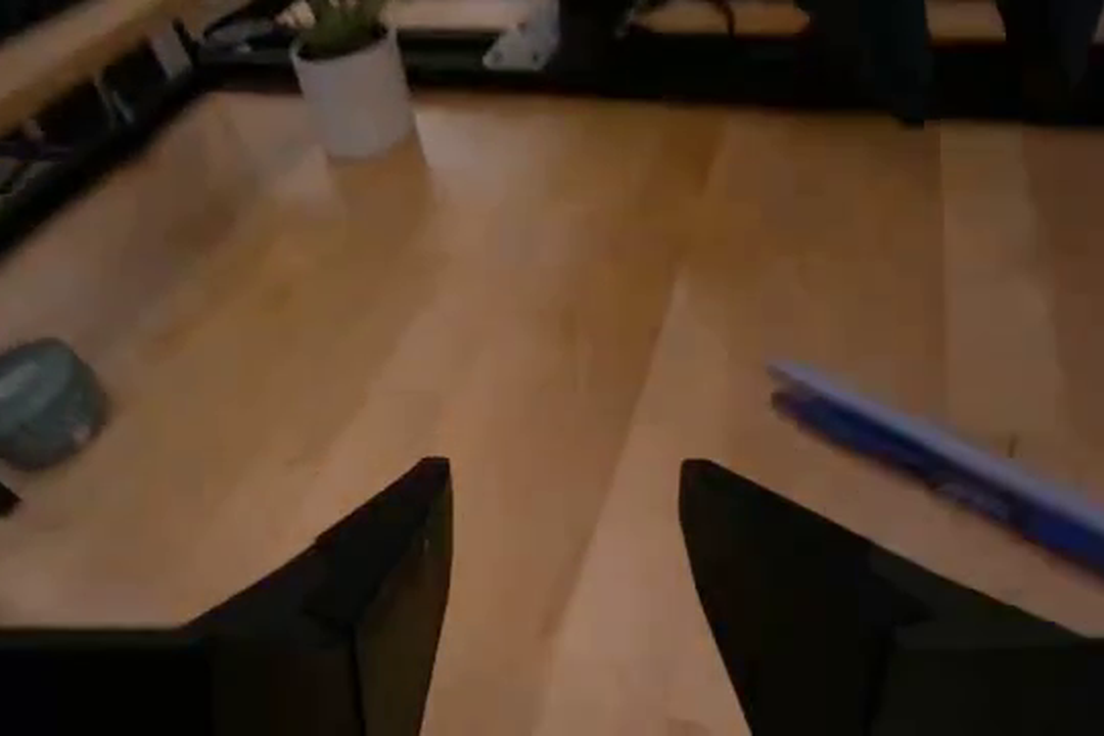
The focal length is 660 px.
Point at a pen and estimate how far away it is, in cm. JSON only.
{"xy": [961, 471], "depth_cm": 26.3}
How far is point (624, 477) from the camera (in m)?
0.288
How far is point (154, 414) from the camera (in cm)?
34.9
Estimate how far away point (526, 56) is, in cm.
50.6
